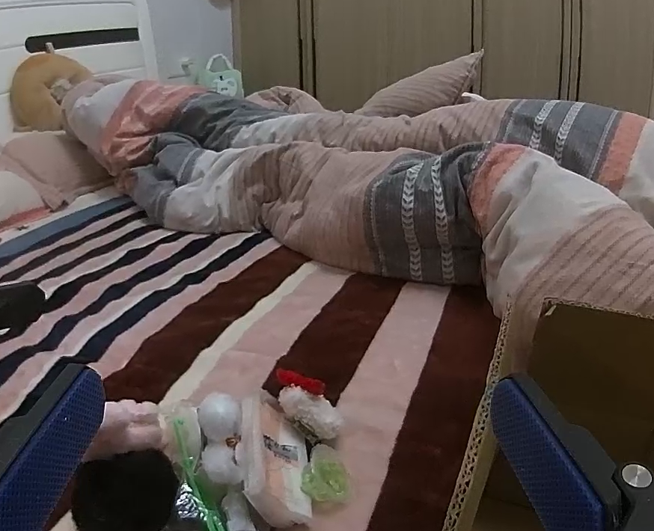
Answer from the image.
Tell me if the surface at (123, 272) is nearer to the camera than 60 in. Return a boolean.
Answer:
True
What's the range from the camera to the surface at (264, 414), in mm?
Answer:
~335 mm
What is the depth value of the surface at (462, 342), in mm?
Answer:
~473 mm
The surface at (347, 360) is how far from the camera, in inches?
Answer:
~18 in
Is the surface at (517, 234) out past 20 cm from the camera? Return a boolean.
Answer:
True
